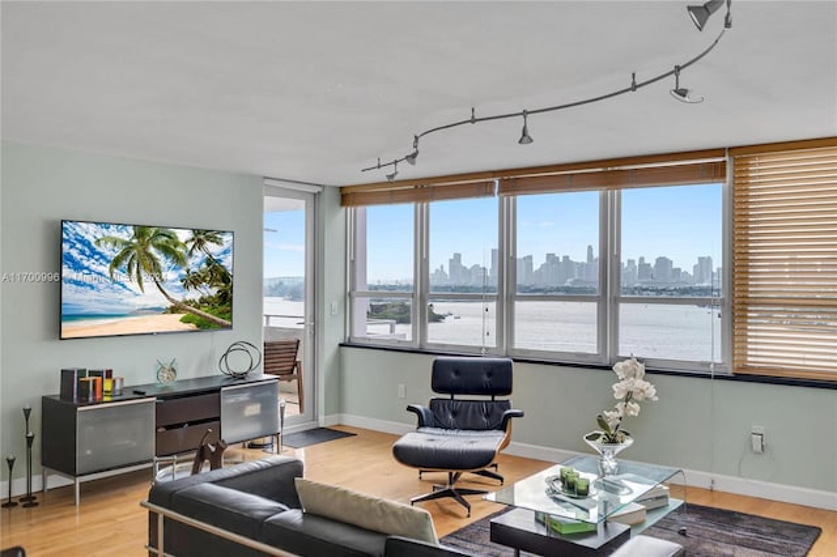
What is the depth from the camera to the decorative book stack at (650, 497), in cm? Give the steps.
Edges: (644, 507), (669, 487)
Actual size parallel to the image plane ≈ 16.9 cm
Apparent size = √((669 - 644)² + (507 - 487)²) = 32 px
Focal length ≈ 690 px
Distance = focal length × actual size / apparent size = 690 × 16.9 / 32 = 364.4 cm
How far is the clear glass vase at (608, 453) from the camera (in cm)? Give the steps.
Edges: (583, 440), (634, 440)
Actual size parallel to the image plane ≈ 28.5 cm
Apparent size = 634 - 583 = 51 px
Distance = focal length × actual size / apparent size = 690 × 28.5 / 51 = 385.6 cm
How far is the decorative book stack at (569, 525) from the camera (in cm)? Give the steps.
Edges: (535, 518), (597, 530)
Actual size parallel to the image plane ≈ 29.9 cm
Apparent size = √((597 - 535)² + (530 - 518)²) = 63 px
Distance = focal length × actual size / apparent size = 690 × 29.9 / 63 = 327.5 cm
